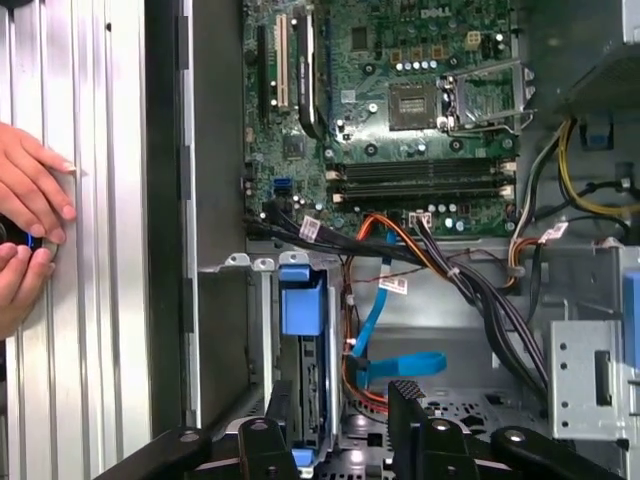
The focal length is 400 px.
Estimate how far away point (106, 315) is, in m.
0.425
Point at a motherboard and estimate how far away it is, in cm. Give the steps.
Location: (383, 104)
Endpoints: (246, 117), (518, 119)
Span in pixels = √((518 - 246)² + (119 - 117)²) = 272 px
Real span ≈ 24.5 cm
Distance = focal length × real span / span in pixels = 400 × 24.5 / 272 = 36.0 cm
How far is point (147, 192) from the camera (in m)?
0.227
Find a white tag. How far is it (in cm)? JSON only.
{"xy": [396, 284], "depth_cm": 31.8}
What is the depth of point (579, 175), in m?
0.346
